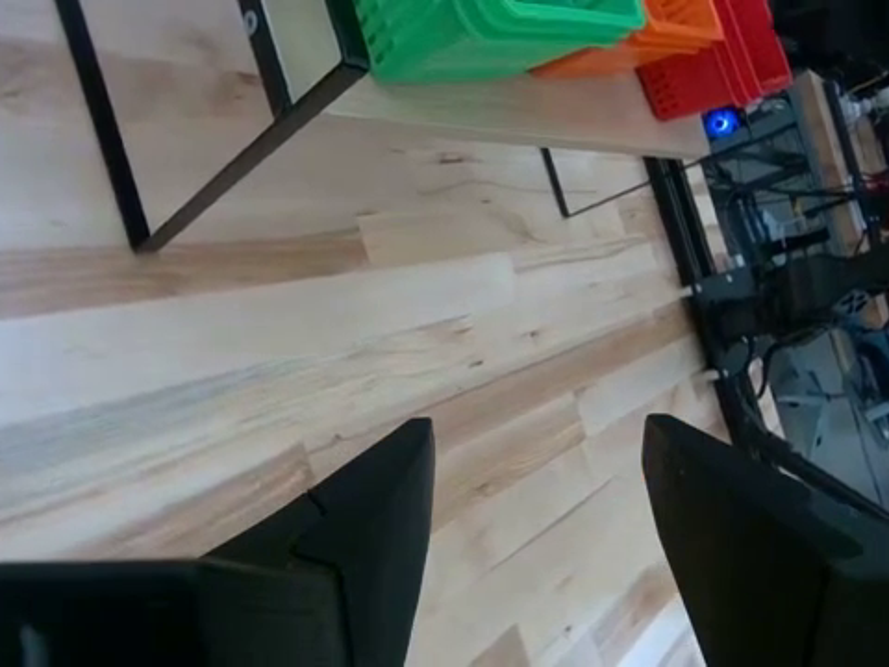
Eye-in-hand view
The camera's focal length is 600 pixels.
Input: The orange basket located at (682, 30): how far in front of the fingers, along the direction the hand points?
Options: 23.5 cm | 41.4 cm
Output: 23.5 cm
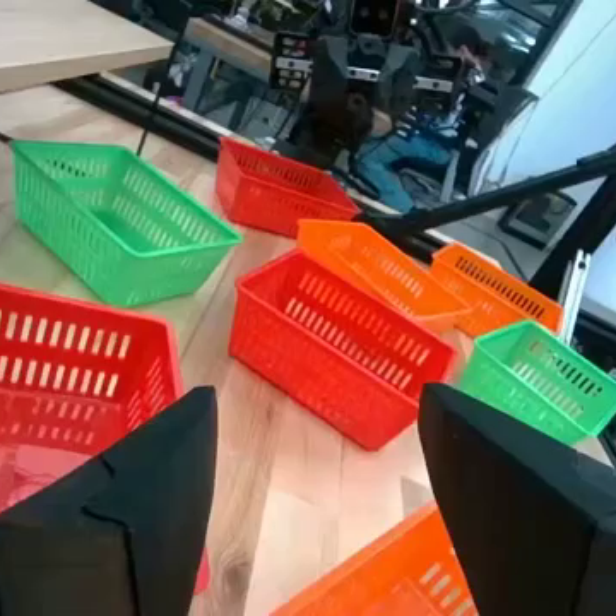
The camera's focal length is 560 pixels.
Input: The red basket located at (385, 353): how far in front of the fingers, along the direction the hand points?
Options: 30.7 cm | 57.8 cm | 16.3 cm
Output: 30.7 cm
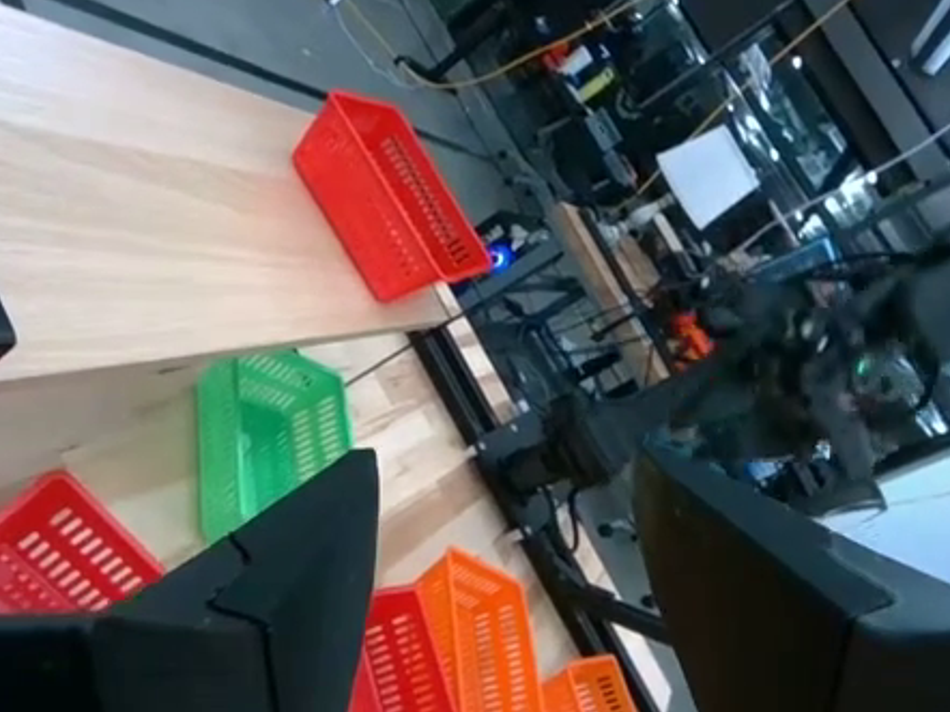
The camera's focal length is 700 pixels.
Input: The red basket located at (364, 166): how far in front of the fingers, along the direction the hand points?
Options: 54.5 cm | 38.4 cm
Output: 38.4 cm
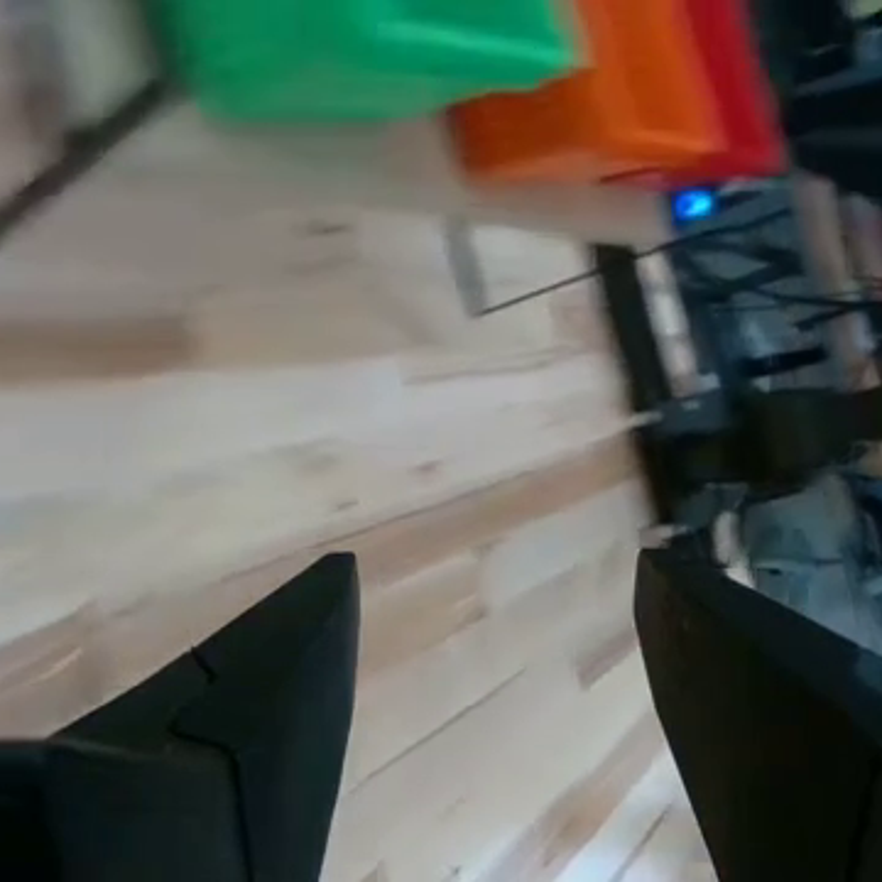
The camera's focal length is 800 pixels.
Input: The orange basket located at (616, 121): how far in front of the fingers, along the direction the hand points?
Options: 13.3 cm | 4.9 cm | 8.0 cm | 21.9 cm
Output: 21.9 cm
